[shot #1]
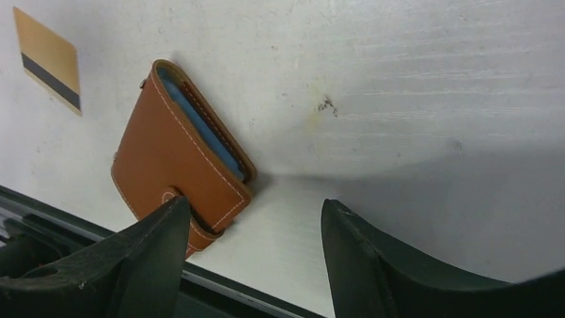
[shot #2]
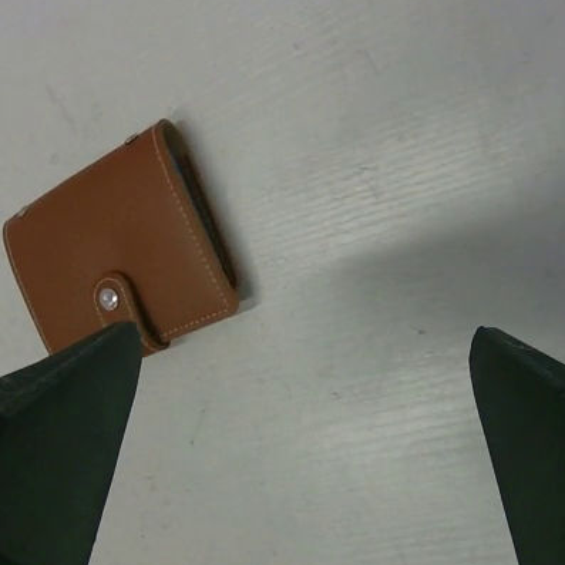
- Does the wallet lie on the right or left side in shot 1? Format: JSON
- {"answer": "left"}
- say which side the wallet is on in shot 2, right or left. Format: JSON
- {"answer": "left"}
